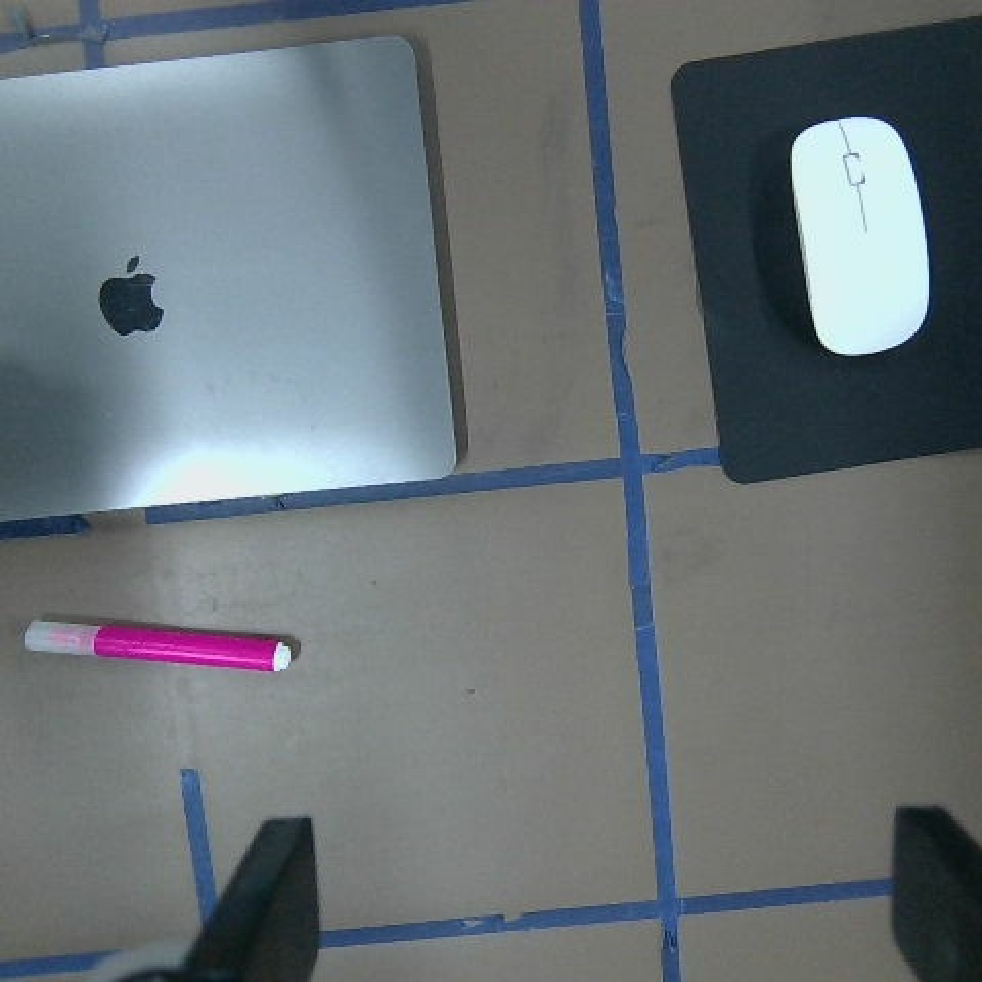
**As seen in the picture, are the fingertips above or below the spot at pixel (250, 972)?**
above

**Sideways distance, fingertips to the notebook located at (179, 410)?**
left by 19 cm

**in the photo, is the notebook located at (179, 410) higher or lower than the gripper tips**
higher

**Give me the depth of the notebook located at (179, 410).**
47 cm

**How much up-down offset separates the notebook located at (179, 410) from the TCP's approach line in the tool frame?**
up by 6 cm

